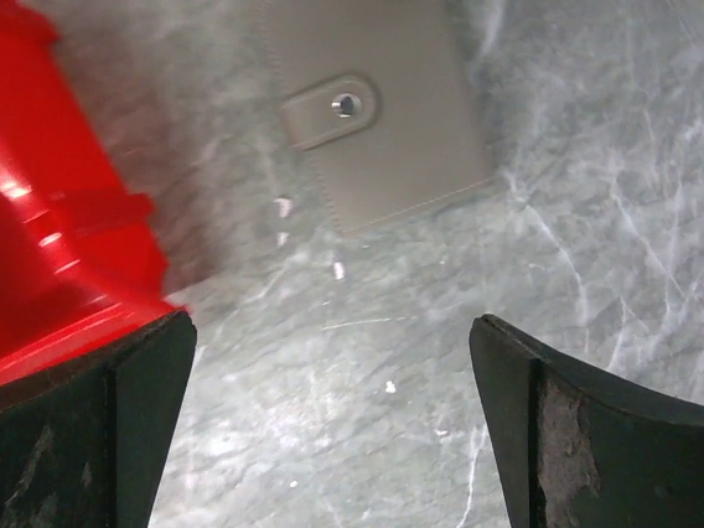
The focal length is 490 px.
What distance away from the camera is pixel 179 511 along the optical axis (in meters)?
0.28

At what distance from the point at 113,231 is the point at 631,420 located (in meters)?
0.19

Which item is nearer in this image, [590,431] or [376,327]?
[590,431]

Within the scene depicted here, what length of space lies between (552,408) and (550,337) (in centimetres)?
16.2

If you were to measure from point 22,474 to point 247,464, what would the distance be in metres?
0.21

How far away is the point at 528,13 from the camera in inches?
8.24

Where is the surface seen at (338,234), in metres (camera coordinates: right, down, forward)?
(-0.006, -0.014, 0.236)

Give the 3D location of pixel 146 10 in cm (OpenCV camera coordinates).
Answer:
(-9.4, -11.6, 22.1)

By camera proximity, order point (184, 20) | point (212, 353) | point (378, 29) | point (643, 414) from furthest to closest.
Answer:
point (212, 353) > point (184, 20) > point (378, 29) > point (643, 414)

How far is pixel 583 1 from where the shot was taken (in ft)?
0.68

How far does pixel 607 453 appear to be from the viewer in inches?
2.80

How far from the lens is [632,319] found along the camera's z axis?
0.23 m

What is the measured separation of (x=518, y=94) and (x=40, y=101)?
203 millimetres

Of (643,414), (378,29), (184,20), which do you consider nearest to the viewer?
(643,414)

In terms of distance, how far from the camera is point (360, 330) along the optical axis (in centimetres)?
24.6

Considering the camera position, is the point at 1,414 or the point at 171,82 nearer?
the point at 1,414

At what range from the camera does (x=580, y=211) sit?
0.740 feet

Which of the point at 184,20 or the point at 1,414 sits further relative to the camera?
the point at 184,20

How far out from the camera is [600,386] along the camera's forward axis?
0.09 m

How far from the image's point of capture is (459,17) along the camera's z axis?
0.695 ft

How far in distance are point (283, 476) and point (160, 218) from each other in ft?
0.50

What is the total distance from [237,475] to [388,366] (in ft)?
0.35

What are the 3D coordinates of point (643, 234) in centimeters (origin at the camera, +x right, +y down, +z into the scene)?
(13.6, -1.4, 22.6)
